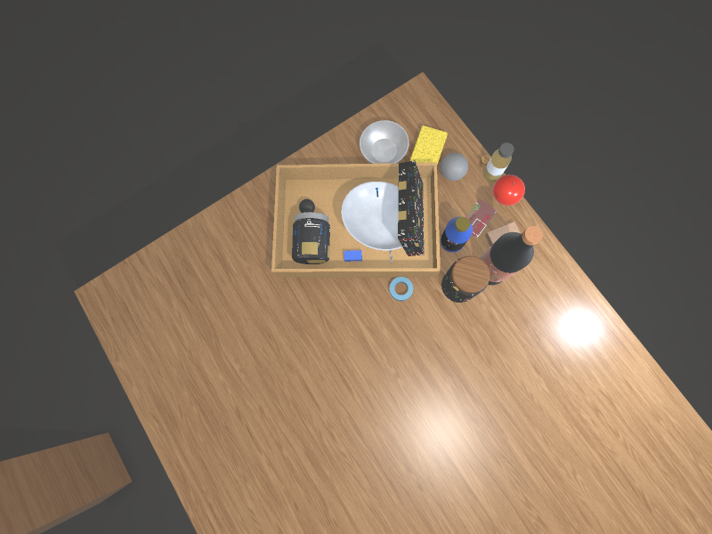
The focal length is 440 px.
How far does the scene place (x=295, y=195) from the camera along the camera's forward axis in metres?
1.10

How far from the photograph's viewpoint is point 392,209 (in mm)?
1056

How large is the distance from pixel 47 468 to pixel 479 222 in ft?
5.11

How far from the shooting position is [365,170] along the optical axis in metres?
1.05

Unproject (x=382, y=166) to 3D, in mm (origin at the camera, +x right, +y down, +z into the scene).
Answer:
(62, -237, 1032)

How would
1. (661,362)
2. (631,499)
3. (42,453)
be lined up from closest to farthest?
(631,499) → (42,453) → (661,362)

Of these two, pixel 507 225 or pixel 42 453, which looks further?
pixel 42 453

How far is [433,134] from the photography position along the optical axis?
1081 millimetres

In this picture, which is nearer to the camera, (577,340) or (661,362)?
(577,340)

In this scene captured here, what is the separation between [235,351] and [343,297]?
0.936 ft

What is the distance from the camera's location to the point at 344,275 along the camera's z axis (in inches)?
40.45

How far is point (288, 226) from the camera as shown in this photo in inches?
42.78

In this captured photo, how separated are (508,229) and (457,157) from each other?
0.21m

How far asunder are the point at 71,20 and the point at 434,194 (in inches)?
91.36

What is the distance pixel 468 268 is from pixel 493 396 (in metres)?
0.31

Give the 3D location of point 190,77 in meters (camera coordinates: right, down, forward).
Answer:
(-0.807, -0.920, 2.122)

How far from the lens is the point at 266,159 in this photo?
2009 mm

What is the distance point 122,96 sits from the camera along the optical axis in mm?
2122

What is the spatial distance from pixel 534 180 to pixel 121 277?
164.9 cm

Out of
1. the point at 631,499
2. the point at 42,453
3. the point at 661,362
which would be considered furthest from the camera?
the point at 661,362

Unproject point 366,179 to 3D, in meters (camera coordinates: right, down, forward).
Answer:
(0.026, -0.221, 1.100)

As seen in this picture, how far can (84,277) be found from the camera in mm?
1943
